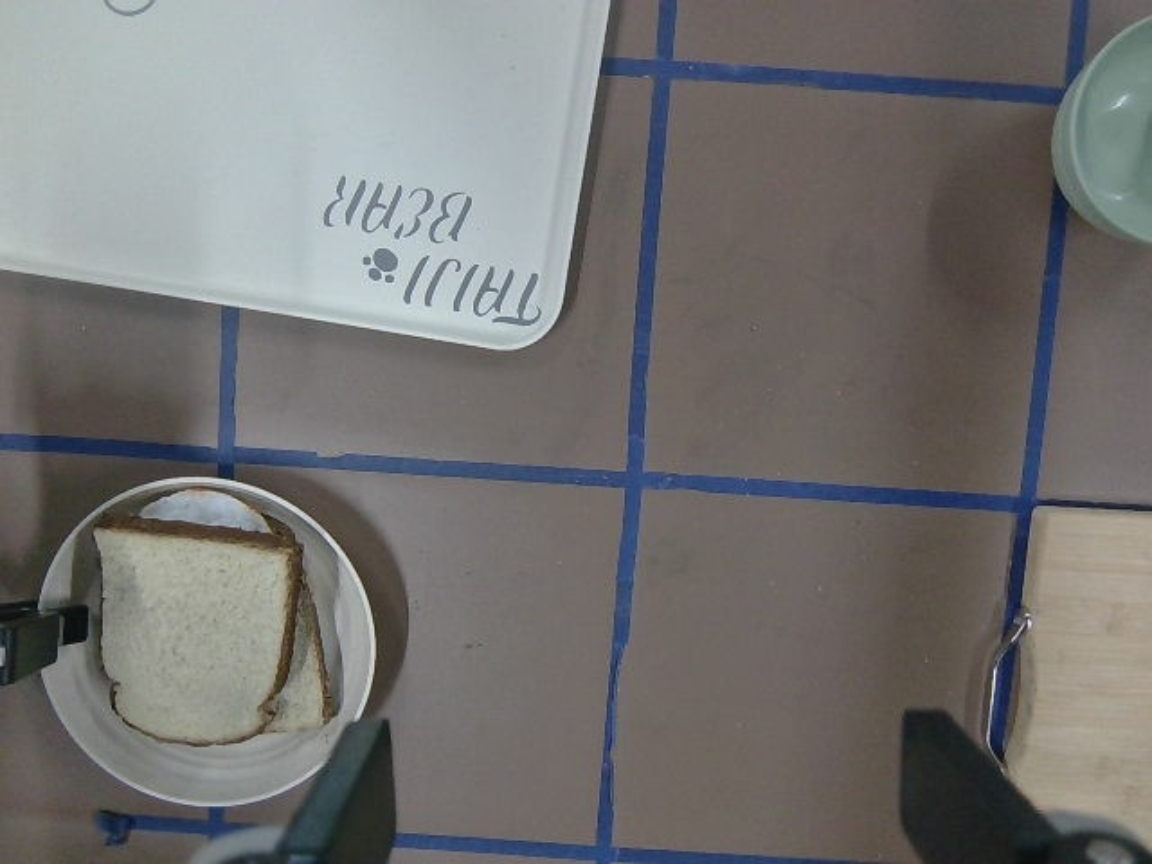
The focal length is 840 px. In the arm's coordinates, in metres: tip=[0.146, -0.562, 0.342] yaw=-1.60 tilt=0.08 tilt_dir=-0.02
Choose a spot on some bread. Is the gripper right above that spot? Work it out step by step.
Bread: pixel (198, 638)
Where the gripper would land: (602, 507)
Error right in the image ~ -0.230 m
Error up in the image ~ -0.064 m
Image right, in the arm's axes = (cos(yaw), sin(yaw)) = (cos(-1.60), sin(-1.60)) = (-0.029, -1.000)
Image up, in the arm's axes = (-sin(yaw), cos(yaw)) = (1.000, -0.029)
Move = error right * image right + error up * image up = -0.230 * (-0.029, -1.000) + (-0.064) * (1.000, -0.029) = (-0.057, 0.232) m
Goal = tip + move = (0.146, -0.562) + (-0.057, 0.232) = (0.089, -0.330) m
Distance to move = sqrt((-0.057)**2 + 0.232**2) = 0.239 m
Lined up (within 0.02 m)? 0.239 >= 0.02, so no
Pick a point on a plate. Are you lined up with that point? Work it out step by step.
Plate: pixel (245, 773)
Where the gripper would land: (602, 507)
Error right in the image ~ -0.222 m
Error up in the image ~ -0.159 m
Image right, in the arm's axes = (cos(yaw), sin(yaw)) = (cos(-1.60), sin(-1.60)) = (-0.029, -1.000)
Image up, in the arm's axes = (-sin(yaw), cos(yaw)) = (1.000, -0.029)
Move = error right * image right + error up * image up = -0.222 * (-0.029, -1.000) + (-0.159) * (1.000, -0.029) = (-0.153, 0.227) m
Goal = tip + move = (0.146, -0.562) + (-0.153, 0.227) = (-0.007, -0.335) m
Distance to move = sqrt((-0.153)**2 + 0.227**2) = 0.274 m
Lined up (within 0.02 m)? 0.274 >= 0.02, so no
